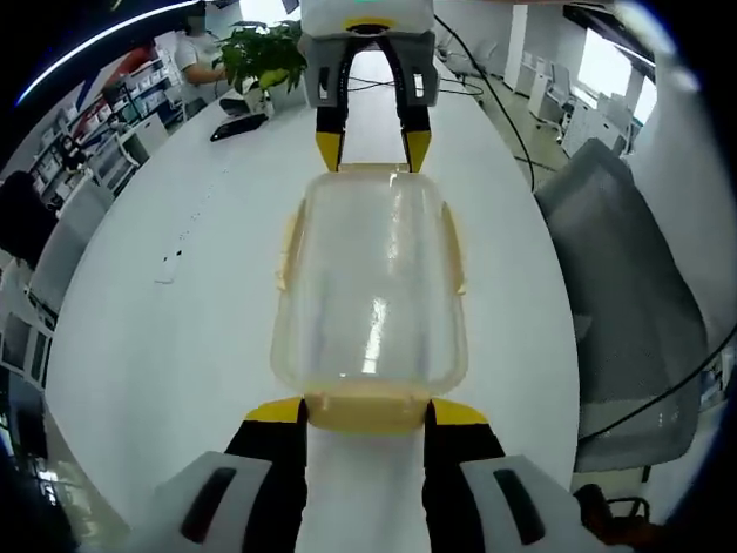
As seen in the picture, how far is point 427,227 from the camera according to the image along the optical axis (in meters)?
0.170

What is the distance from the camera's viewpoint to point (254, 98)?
0.550 m

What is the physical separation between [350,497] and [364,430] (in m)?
0.140

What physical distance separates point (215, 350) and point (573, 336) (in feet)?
1.426

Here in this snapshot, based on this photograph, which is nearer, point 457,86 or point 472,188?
point 472,188

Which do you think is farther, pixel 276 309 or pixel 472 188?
pixel 472 188

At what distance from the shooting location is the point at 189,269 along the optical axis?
0.986 feet

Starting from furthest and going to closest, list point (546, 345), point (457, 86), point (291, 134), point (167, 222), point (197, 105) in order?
point (197, 105), point (457, 86), point (291, 134), point (167, 222), point (546, 345)

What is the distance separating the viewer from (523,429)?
18.1 centimetres

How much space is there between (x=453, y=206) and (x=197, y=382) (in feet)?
1.332

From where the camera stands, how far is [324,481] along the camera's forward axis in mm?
170

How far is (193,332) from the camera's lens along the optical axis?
250 millimetres

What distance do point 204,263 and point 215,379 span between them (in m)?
0.170

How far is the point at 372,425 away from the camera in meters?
0.104

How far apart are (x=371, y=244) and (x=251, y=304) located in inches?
7.14

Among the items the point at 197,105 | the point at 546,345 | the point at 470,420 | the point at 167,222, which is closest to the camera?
the point at 470,420

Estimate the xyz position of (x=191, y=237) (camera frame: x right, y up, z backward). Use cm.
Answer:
(-29.2, 6.7, -33.3)

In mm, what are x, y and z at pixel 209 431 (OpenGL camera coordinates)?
(-175, -167, -190)

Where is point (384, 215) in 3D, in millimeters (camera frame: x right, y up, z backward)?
(11, 43, -174)

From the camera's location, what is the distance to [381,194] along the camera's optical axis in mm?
183

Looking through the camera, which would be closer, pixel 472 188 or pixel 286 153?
pixel 472 188

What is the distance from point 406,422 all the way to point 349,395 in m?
0.031

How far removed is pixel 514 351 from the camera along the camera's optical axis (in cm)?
22.5
